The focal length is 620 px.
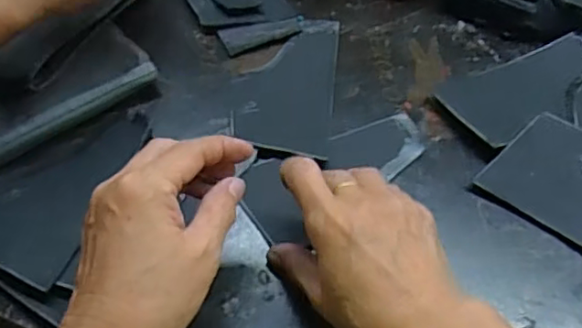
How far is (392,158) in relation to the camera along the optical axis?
1.483ft

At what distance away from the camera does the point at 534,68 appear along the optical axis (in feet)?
1.617

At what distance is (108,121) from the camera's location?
46.3cm

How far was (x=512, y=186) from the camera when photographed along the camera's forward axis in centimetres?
43.9

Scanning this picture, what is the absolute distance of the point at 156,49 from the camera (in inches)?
20.32

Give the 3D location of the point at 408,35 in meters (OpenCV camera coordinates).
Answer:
(0.101, -0.111, 0.533)

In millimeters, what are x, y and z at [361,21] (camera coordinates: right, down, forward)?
(62, -126, 545)

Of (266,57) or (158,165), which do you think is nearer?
(158,165)

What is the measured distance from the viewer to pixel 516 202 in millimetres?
436

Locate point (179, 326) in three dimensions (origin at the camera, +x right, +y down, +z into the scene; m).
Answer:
(-0.053, 0.077, 0.294)

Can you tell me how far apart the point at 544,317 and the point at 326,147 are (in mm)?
187

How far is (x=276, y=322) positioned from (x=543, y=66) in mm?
294

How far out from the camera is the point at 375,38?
0.531m

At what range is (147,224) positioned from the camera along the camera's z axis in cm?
29.5

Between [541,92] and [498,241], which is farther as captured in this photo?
[541,92]

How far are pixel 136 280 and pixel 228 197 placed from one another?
7.7cm

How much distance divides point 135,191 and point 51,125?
18.4cm

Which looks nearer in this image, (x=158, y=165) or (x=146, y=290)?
(x=146, y=290)

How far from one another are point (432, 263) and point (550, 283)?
0.119 meters

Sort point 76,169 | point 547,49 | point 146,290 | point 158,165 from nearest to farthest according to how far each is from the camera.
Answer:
point 146,290 → point 158,165 → point 76,169 → point 547,49

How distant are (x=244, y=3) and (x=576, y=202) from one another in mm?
310

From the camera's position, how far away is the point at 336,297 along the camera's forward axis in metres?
0.336

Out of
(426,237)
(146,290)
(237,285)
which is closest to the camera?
(146,290)
